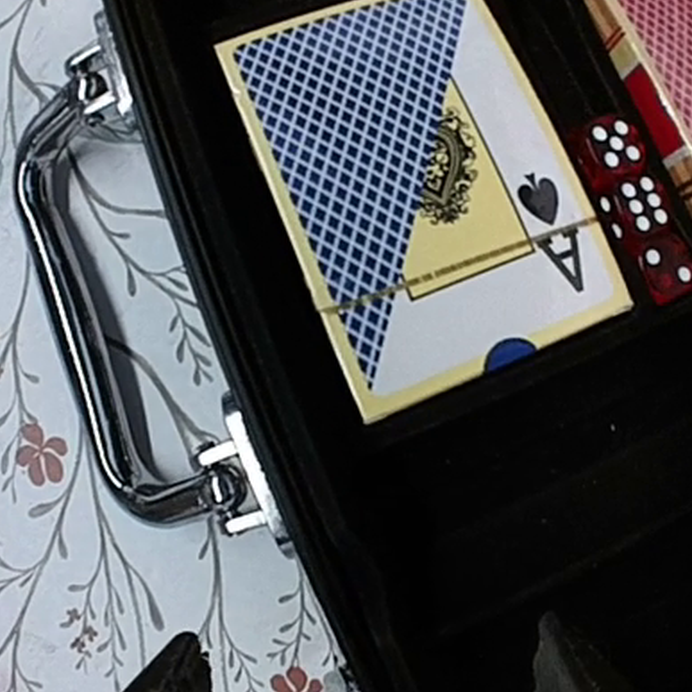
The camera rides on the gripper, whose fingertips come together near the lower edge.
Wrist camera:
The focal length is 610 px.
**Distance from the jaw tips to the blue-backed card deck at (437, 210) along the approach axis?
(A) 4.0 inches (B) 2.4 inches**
B

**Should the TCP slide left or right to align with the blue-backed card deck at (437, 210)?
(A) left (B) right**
B

